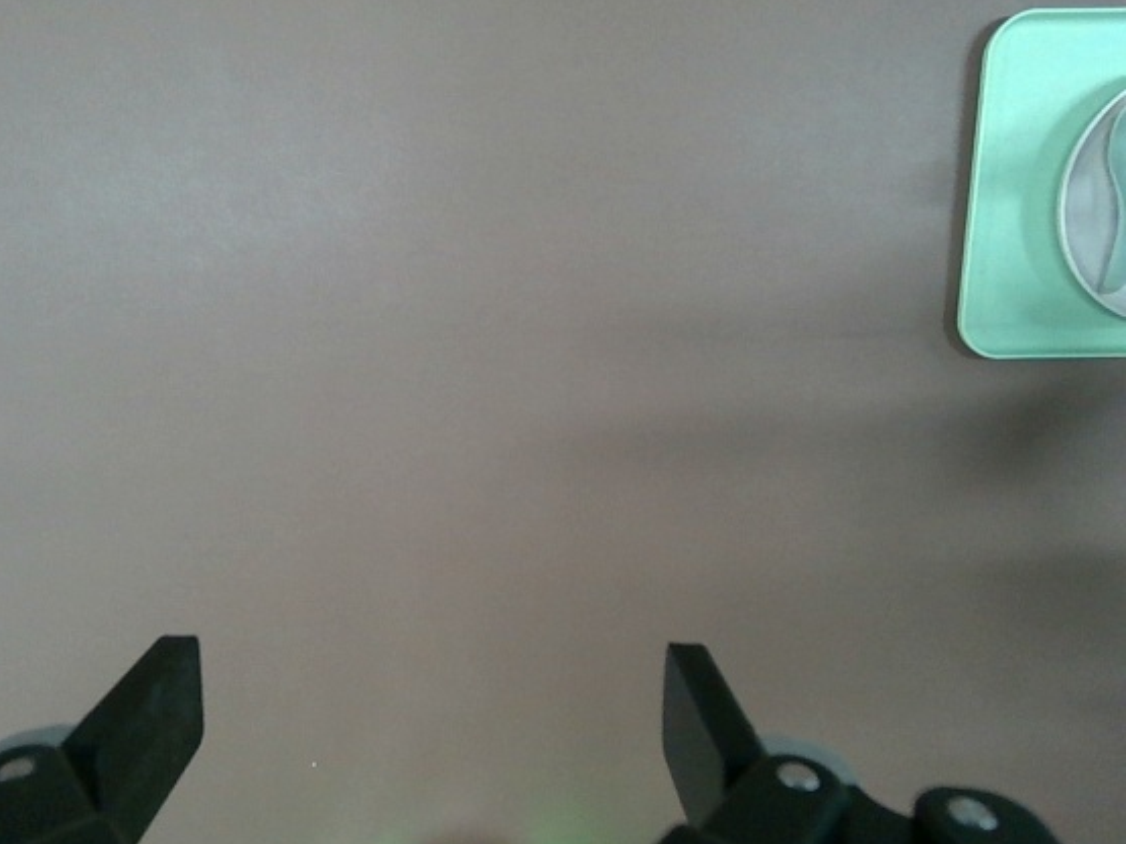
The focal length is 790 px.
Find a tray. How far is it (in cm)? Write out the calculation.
Pixel: (1056, 61)
Edge pixels: (1041, 11), (1041, 358)
Apparent size = 358 - 11 = 347 px
Actual size ≈ 26.9 cm
Depth = focal length · actual size / apparent size = 790 · 26.9 / 347 = 61.2 cm
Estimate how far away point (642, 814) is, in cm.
70.3
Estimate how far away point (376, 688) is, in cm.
67.9
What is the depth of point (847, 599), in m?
0.673
